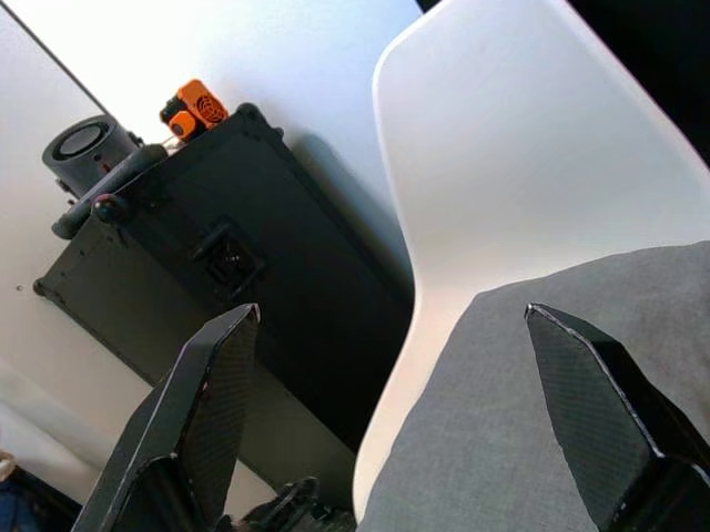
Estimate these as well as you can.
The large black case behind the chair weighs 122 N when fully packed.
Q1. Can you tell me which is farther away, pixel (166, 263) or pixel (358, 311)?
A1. pixel (358, 311)

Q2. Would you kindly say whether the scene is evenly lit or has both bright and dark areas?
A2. Both bright and dark areas

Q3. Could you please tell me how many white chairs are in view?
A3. One

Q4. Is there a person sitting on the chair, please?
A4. No, nobody is sitting on the chair.

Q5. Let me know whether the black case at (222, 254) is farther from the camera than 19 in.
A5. Yes

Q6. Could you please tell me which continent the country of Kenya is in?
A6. Africa

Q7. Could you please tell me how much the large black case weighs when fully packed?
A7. 122 N

